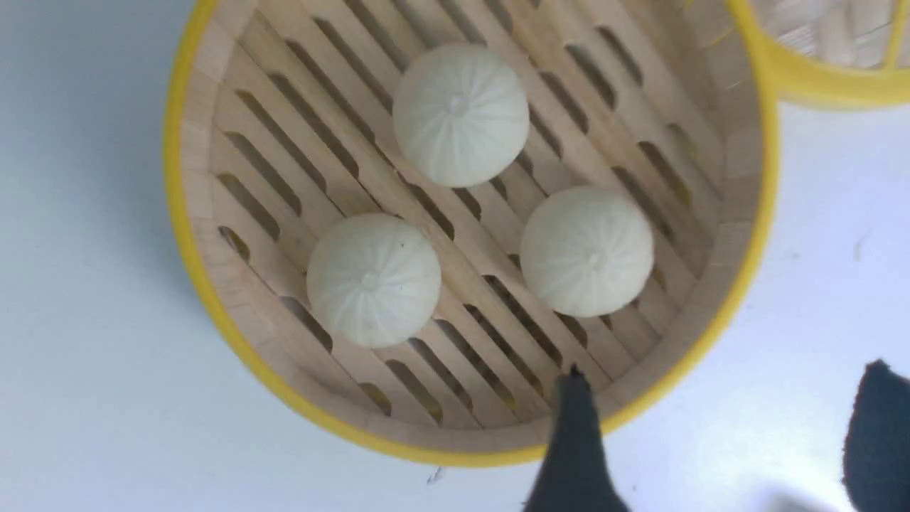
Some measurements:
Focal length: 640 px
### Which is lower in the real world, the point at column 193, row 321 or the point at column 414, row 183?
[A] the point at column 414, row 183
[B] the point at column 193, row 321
[B]

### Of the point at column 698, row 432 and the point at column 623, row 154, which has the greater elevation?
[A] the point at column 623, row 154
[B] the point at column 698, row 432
[A]

